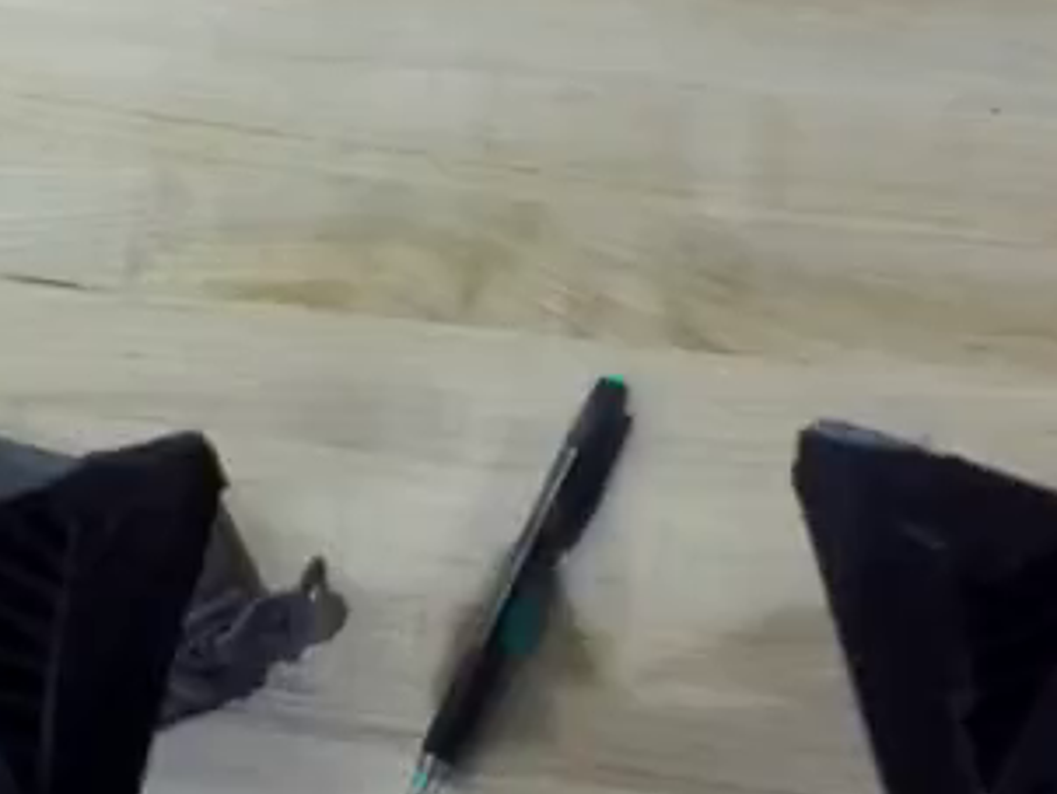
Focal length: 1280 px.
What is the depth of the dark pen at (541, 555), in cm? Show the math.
Real span ≈ 13.8 cm
Opposite edges: (433, 792), (621, 381)
Span in the image = sqrt((621 - 433)^2 + (792 - 381)^2) = 452 px
Distance = focal length * real span / span in the image = 1280 * 13.8 / 452 = 39.1 cm
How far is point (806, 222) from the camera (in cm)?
41.8
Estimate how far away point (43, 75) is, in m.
0.465
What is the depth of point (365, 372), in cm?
42.3
